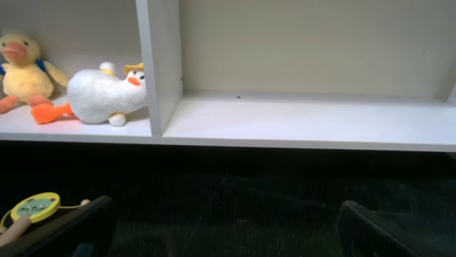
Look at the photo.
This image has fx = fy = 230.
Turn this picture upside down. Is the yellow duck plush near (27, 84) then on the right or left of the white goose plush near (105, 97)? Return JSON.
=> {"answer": "right"}
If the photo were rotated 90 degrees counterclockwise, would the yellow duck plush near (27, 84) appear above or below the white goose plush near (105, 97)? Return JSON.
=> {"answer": "below"}
